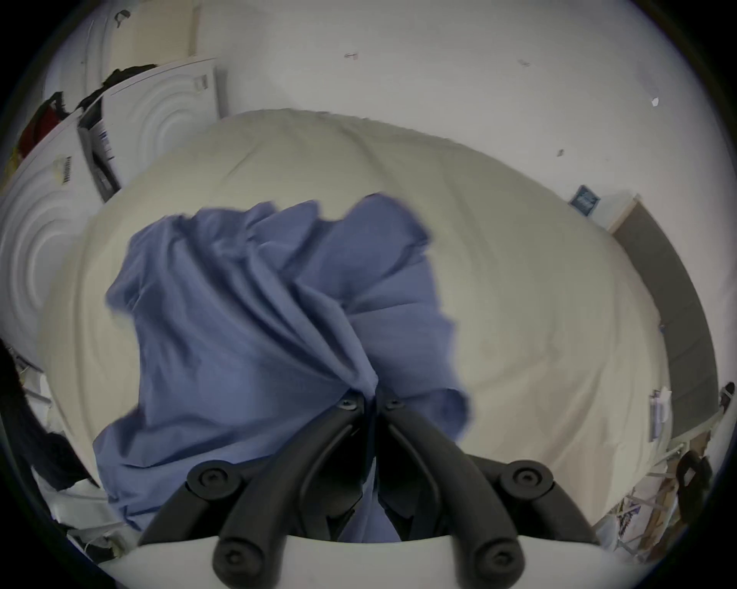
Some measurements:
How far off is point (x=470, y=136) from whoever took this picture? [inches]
27.2 inches.
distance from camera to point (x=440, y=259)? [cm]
23.8 centimetres.
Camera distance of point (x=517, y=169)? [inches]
28.9 inches.
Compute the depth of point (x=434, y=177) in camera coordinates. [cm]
36.9 centimetres.
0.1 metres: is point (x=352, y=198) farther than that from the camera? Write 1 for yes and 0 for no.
1
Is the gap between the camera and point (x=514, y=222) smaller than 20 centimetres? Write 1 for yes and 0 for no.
0
